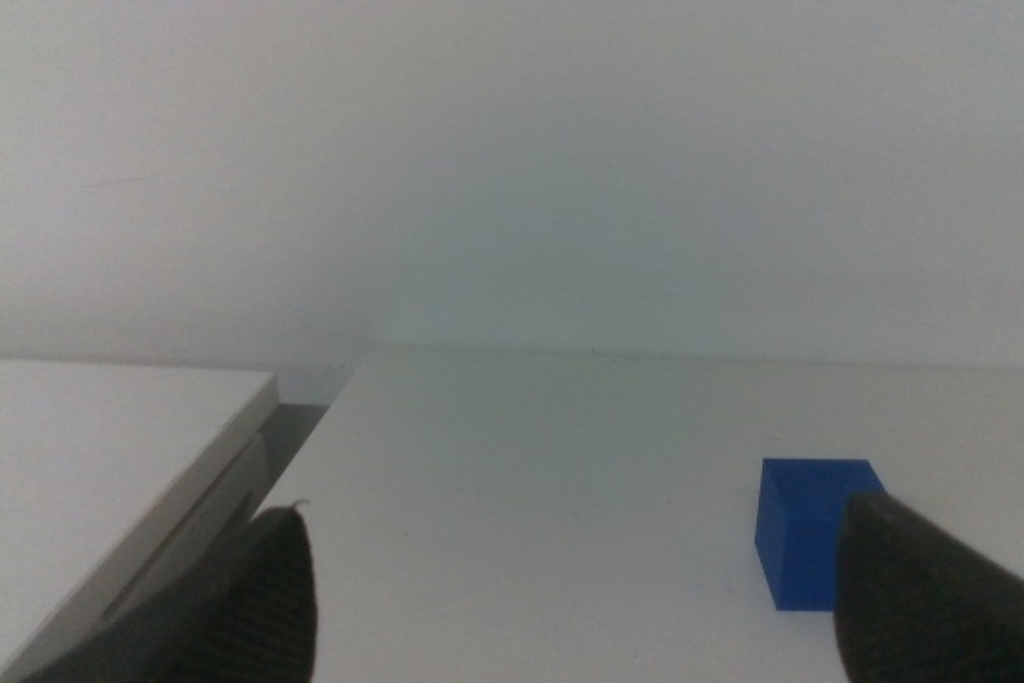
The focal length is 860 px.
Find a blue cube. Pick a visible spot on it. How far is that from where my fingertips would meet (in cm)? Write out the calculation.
Where the fingertips would meet: pixel (574, 565), depth ≈ 11.9 cm
Blue cube: pixel (808, 486), depth ≈ 40.2 cm
Ahead = object depth − fingertip depth = 40.2 − 11.9 = 28.3 cm
Right of the fingertips ≈ 11.9 cm
Down from the fingertips ≈ 3.6 cm
Straight-line distance = √(ahead² + right² + down²) = √(28.3² + 11.9² + 3.6²) = 30.9 cm
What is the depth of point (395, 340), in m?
0.664
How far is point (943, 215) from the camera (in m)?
0.590
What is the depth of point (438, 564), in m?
0.426
